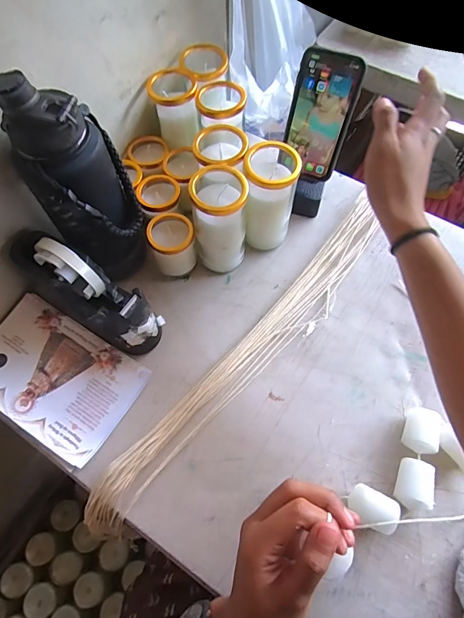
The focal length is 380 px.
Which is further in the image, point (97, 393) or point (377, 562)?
point (97, 393)

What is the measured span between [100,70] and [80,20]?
0.06 meters

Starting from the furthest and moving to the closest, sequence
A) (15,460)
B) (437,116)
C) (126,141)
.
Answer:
(15,460), (126,141), (437,116)

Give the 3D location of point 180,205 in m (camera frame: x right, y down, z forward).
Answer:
(-0.074, -0.147, 0.536)

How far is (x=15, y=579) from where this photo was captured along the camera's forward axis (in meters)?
0.86

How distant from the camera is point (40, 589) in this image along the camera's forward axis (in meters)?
0.85

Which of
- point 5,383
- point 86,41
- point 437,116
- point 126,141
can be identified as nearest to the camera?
point 437,116

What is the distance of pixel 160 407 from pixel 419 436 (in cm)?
30.4

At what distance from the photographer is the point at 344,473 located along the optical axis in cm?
43.5

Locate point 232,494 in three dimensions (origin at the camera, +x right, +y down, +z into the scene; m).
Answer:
(0.000, 0.210, 0.427)

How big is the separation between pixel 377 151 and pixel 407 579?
433 millimetres

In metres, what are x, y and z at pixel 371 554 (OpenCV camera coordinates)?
(0.148, 0.260, 0.400)

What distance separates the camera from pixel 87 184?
0.39m

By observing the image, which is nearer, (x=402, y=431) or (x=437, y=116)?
(x=437, y=116)

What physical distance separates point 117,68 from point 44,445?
47.2 centimetres

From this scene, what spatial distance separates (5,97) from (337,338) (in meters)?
0.45

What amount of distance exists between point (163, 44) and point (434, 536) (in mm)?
701

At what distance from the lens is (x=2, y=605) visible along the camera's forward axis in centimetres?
84.7

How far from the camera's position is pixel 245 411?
46.7 centimetres

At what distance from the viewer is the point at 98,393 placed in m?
0.47

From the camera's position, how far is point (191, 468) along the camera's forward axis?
0.43 meters

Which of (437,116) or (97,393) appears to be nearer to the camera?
(437,116)

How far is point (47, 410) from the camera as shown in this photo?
18.19 inches
